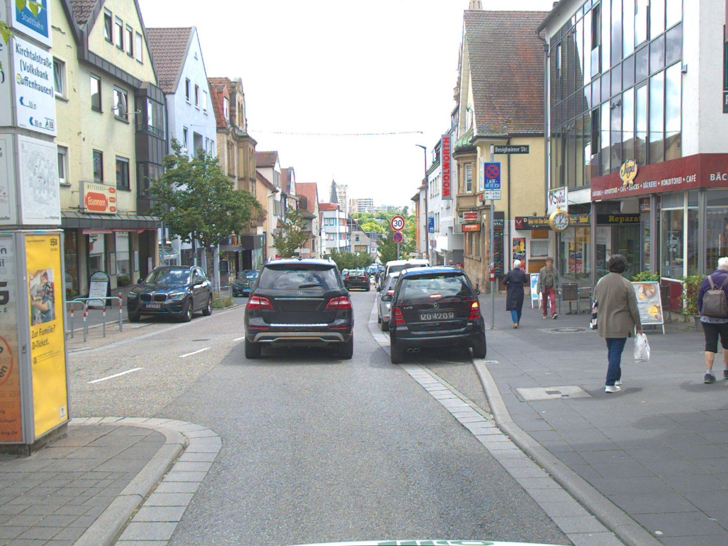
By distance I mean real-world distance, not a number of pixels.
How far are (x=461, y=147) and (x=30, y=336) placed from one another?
3439cm

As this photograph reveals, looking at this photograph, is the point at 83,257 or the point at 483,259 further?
the point at 483,259

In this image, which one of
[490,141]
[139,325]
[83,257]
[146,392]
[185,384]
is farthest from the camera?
[490,141]

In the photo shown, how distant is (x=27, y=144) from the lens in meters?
6.18

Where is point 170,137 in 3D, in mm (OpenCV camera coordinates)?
(-10161, -6790, 39187)

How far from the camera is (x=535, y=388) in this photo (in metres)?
9.16

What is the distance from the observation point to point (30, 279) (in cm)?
613

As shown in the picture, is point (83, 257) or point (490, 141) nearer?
point (83, 257)

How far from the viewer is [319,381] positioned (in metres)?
10.5

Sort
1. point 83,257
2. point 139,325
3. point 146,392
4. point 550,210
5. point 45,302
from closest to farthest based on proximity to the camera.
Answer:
1. point 45,302
2. point 146,392
3. point 139,325
4. point 83,257
5. point 550,210

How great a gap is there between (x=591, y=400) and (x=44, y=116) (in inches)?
246

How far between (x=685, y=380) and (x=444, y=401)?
10.1 feet

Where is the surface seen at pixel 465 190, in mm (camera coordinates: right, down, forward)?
(5433, -4176, 39017)

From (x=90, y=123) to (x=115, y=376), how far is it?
63.9ft

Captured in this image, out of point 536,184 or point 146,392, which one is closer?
point 146,392

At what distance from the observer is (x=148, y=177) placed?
33.2 m

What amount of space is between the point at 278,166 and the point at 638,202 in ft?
191

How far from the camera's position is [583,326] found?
17.6 metres

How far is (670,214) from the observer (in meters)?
18.5

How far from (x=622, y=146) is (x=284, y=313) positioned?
49.3 ft

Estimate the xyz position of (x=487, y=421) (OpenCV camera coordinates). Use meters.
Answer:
(1.32, 1.50, 7.78)

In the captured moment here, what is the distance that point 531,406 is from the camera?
26.7 feet

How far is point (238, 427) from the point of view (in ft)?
23.7
